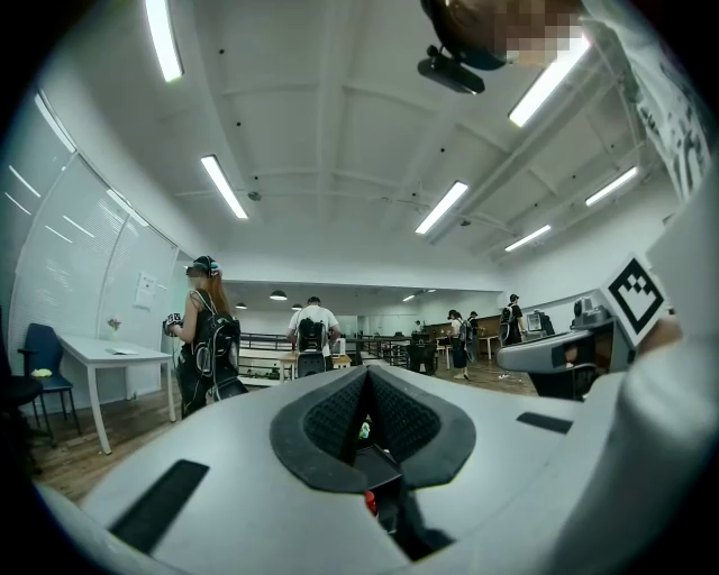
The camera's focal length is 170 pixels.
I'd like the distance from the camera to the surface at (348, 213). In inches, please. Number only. 143.5
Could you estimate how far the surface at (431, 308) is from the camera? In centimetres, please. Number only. 535.9
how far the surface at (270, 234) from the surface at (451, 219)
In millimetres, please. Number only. 4110
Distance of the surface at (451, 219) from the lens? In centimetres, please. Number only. 345.6
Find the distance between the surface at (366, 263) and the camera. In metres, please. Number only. 3.794
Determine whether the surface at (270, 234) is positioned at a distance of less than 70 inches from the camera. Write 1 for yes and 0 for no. 0
